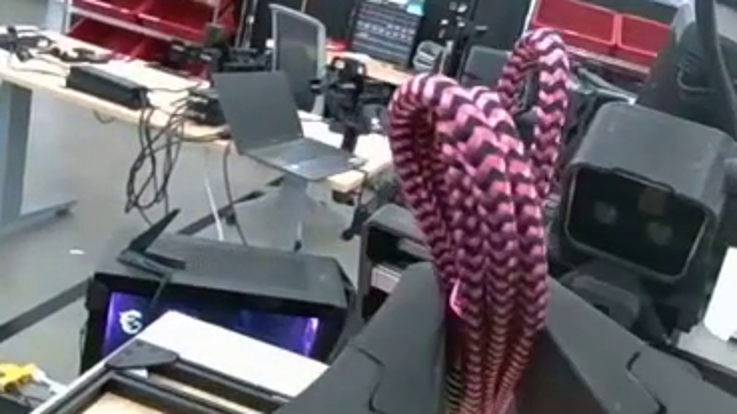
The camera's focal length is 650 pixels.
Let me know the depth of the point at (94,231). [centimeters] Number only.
312.8
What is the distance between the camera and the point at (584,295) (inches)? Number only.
8.1
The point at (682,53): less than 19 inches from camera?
yes
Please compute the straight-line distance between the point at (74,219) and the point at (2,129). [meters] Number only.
0.562
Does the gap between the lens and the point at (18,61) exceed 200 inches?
no
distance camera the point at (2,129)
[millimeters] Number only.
2792
